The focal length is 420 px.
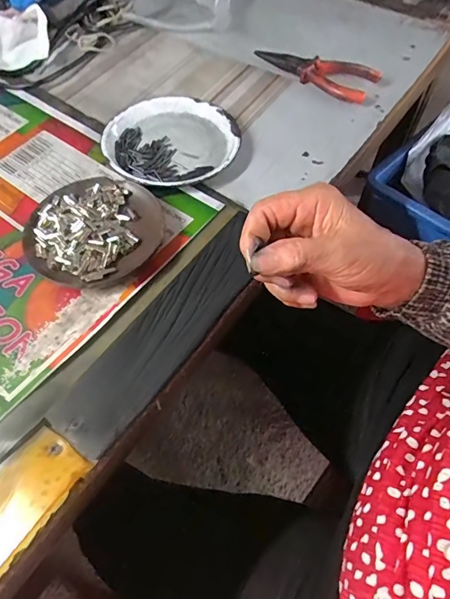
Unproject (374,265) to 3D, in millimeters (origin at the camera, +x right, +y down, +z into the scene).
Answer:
(92, -21, 258)

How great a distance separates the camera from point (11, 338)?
12.60 inches

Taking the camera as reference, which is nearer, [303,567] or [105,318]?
[105,318]

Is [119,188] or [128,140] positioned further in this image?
[128,140]

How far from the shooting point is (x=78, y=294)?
0.339m

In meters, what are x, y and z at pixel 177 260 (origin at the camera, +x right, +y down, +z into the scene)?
(-0.040, -0.032, 0.354)

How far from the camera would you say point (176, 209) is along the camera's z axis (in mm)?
388

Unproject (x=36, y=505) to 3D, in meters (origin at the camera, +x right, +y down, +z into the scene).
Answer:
(-0.117, 0.128, 0.262)

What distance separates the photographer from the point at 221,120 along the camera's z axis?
0.447m

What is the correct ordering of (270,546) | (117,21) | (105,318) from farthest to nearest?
(117,21), (270,546), (105,318)

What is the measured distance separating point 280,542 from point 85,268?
35.1cm

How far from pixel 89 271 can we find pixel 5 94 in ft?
0.967

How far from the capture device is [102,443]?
10.81 inches

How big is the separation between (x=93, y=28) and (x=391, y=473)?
61.6 centimetres

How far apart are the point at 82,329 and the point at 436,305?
0.260 meters

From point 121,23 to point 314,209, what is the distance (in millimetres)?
464

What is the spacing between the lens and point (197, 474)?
0.880 m

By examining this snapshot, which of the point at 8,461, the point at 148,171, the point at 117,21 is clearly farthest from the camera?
the point at 117,21

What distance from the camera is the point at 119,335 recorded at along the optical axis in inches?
12.80

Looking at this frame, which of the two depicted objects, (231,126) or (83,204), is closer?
(83,204)

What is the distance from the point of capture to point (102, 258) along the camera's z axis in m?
0.338

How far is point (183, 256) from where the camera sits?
35.5cm

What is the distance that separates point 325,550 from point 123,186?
0.422 meters
